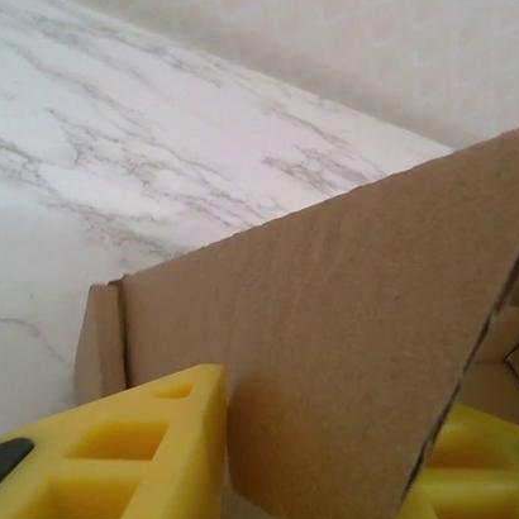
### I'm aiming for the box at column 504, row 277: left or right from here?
Right

